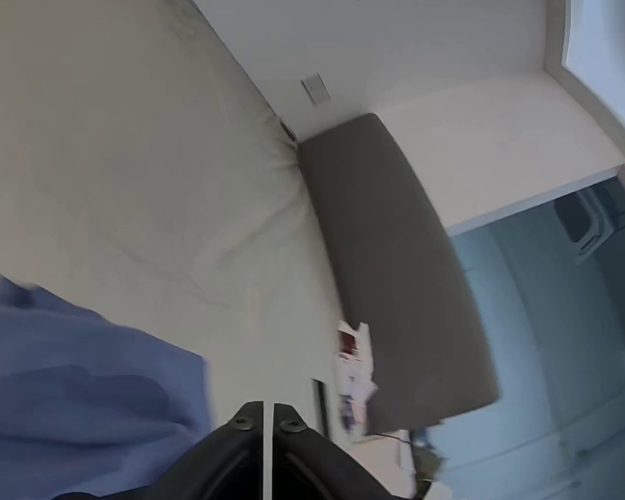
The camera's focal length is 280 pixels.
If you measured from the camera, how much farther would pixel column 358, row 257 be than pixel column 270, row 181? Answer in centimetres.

about 32.4 cm

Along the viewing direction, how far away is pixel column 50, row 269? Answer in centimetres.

about 14.8 cm

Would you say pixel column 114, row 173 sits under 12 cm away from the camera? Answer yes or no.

no

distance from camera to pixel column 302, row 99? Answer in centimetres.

about 134.3 cm

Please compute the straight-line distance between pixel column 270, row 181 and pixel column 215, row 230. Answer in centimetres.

about 41.4 cm

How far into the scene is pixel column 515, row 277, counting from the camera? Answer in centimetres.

about 370.5 cm

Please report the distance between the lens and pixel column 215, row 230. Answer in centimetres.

about 41.6 cm

